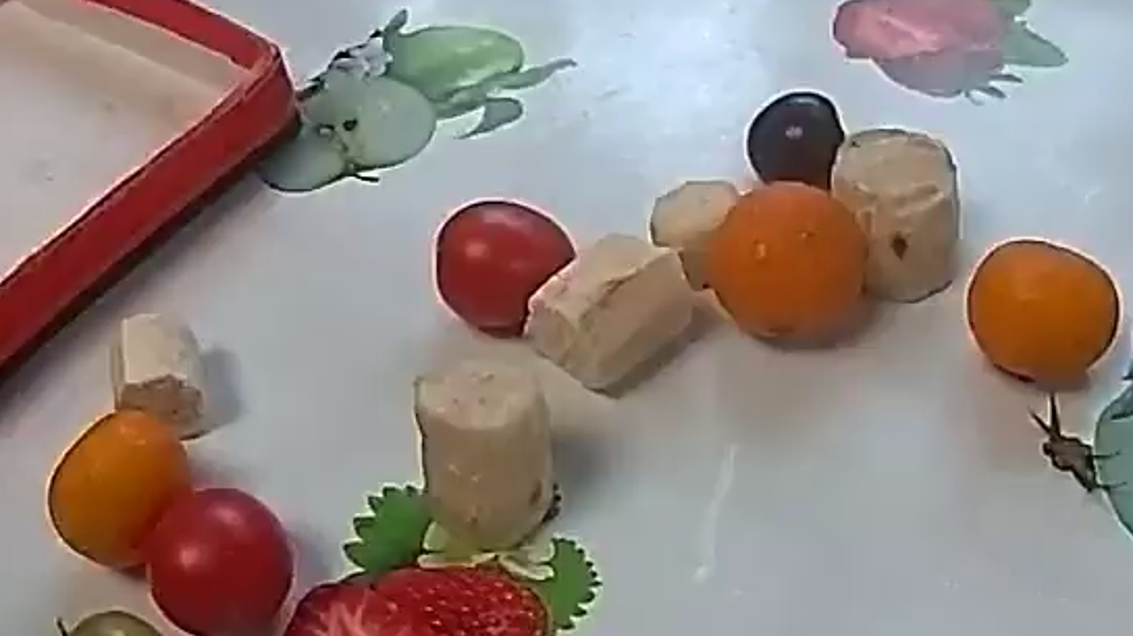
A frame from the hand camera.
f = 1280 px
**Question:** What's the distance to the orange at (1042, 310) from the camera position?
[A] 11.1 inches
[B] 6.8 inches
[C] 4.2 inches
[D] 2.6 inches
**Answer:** [A]

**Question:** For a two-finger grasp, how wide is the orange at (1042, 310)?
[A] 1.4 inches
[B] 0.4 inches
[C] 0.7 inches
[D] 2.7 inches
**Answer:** [A]

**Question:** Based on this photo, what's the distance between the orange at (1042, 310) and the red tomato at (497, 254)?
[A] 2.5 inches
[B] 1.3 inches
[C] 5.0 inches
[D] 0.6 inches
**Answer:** [C]

